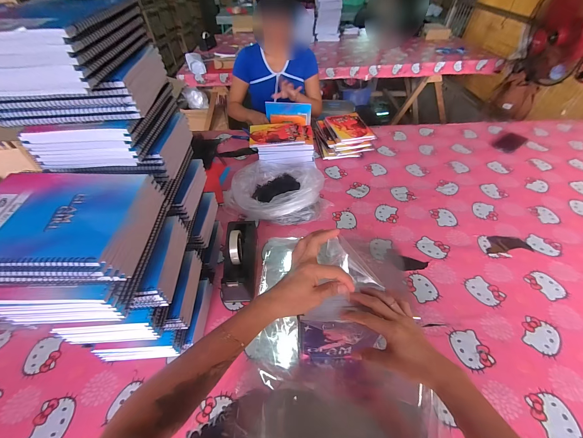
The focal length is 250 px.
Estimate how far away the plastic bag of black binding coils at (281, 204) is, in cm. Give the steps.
Edge pixels: (224, 196), (323, 202)
True size ~ 33.4 cm
Size in pixels = sqrt((323 - 224)**2 + (202 - 196)**2) = 99 px
Depth = focal length * true size / size in pixels = 250 * 33.4 / 99 = 84.3 cm
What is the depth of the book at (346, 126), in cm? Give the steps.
Edge pixels: (323, 120), (375, 137)
True size ~ 23.3 cm
Size in pixels = sqrt((375 - 323)**2 + (137 - 120)**2) = 55 px
Depth = focal length * true size / size in pixels = 250 * 23.3 / 55 = 105.9 cm
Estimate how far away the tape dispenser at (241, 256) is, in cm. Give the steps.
Edge pixels: (243, 220), (236, 302)
True size ~ 21.3 cm
Size in pixels = sqrt((243 - 236)**2 + (302 - 220)**2) = 82 px
Depth = focal length * true size / size in pixels = 250 * 21.3 / 82 = 64.9 cm
